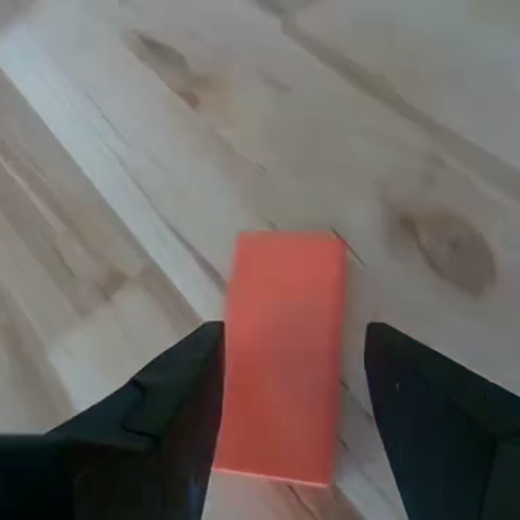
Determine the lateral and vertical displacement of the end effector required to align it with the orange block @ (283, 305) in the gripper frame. left by 0.4 cm, up by 0.5 cm
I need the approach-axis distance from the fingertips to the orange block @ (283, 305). approximately 1.1 cm
